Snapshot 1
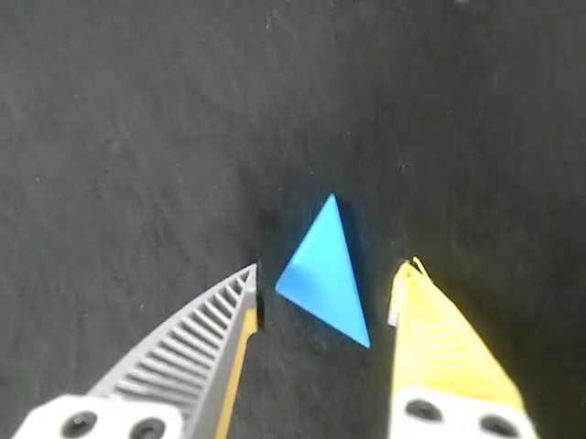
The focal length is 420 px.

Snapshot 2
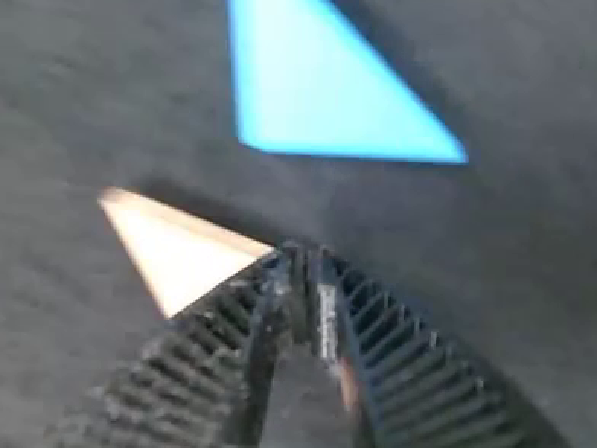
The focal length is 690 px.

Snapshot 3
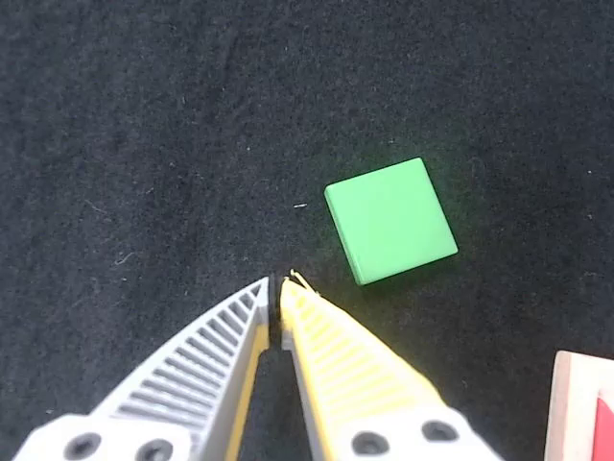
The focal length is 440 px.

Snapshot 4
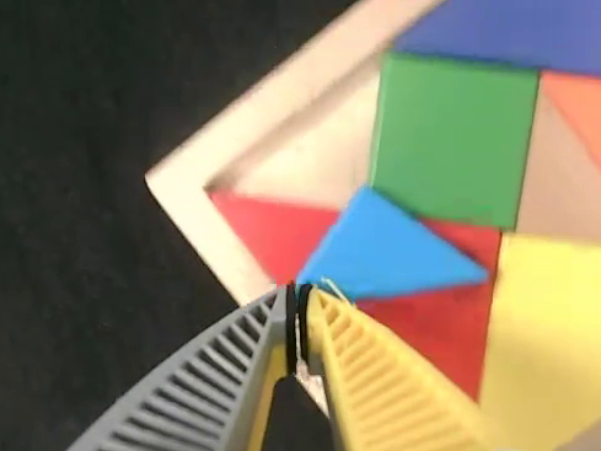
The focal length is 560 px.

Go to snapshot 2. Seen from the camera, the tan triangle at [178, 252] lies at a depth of 0.133 m.
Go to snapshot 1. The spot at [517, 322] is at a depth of 0.130 m.
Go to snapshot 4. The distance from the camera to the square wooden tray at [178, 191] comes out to 0.136 m.
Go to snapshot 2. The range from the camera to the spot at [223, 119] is 0.124 m.
